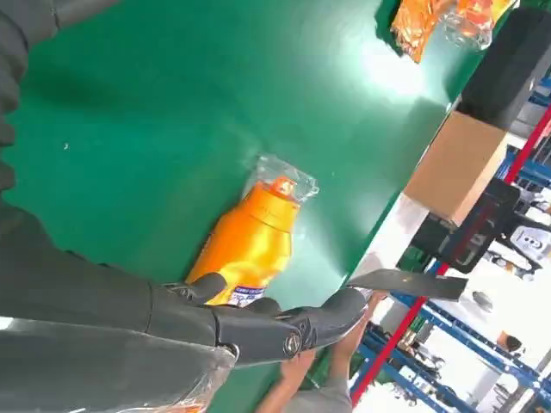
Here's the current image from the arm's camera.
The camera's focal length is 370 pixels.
Input: How far from the camera would you say the surface at (83, 33) is? Give it in cm. Round it.
Output: approximately 19 centimetres
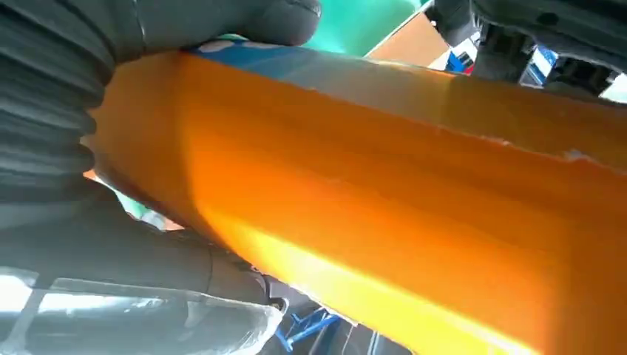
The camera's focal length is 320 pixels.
Input: How far from the camera would you say the surface at (419, 40) is? Give it in cm. Round it.
Output: approximately 79 centimetres
